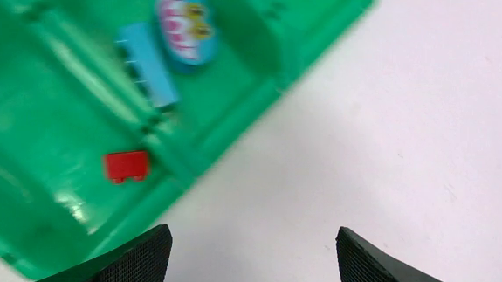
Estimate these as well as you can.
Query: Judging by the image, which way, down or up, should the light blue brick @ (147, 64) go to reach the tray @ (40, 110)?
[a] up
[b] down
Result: [b] down
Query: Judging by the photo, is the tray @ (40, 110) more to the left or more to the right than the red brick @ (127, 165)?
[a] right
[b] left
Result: [b] left
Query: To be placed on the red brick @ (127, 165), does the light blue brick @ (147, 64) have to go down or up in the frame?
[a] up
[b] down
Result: [b] down
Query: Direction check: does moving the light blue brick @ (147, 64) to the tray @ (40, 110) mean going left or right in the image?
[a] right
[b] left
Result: [b] left
